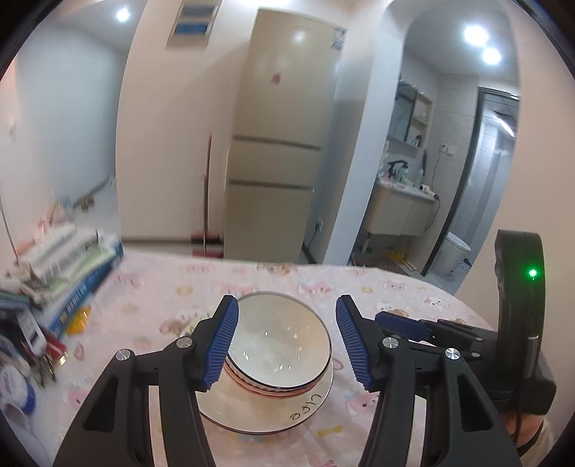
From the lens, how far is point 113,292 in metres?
0.320

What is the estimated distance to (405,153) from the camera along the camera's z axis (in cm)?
191.0

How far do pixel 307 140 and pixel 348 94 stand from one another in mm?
649

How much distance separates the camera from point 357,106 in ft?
4.102

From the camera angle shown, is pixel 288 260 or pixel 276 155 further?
pixel 288 260

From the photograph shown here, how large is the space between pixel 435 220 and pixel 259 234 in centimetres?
181.4

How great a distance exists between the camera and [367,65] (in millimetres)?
1070

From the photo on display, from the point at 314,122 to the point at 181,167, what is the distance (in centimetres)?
100.9

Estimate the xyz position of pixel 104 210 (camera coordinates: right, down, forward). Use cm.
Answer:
(-225.4, -39.0, 200.5)

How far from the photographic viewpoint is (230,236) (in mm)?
1327

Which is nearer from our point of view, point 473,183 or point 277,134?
point 277,134

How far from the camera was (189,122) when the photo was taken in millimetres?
1306

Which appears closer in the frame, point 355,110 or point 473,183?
point 355,110

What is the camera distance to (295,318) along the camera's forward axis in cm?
25.7

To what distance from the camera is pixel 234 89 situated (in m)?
1.273

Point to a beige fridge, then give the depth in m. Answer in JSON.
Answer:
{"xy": [280, 144], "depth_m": 1.126}

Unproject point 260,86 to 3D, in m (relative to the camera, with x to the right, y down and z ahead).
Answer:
(-0.140, -0.804, 0.929)

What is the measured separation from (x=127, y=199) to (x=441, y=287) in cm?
318.5

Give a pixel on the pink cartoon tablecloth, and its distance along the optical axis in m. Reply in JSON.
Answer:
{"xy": [162, 287], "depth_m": 0.387}
